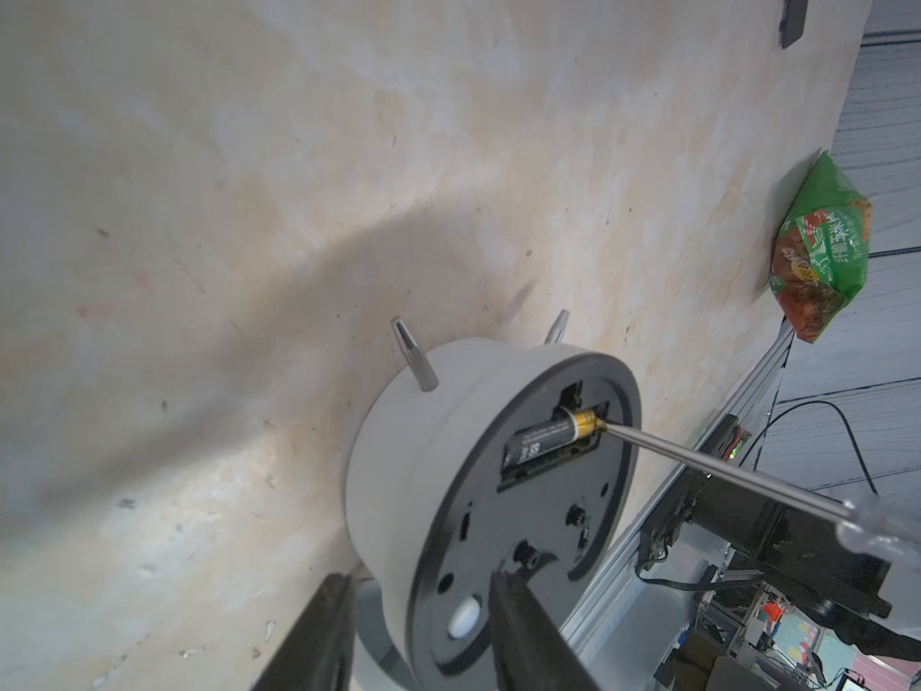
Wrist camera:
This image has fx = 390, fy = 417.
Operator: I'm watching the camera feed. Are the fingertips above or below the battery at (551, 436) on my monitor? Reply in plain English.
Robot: In the picture, the fingertips are below the battery at (551, 436).
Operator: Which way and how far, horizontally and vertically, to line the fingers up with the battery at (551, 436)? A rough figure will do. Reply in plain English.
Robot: Lining the jaws up with the battery at (551, 436) requires a translation of 4 cm right and 2 cm up.
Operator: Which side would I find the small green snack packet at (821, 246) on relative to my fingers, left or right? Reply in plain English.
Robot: From the hand's current position, the small green snack packet at (821, 246) is to the right.
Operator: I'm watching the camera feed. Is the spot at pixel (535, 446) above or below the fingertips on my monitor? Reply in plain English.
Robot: The spot at pixel (535, 446) appears above the fingertips in the 2D image.
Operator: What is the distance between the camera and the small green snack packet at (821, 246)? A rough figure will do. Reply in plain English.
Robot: Seen from the camera, the small green snack packet at (821, 246) lies at a depth of 32 cm.
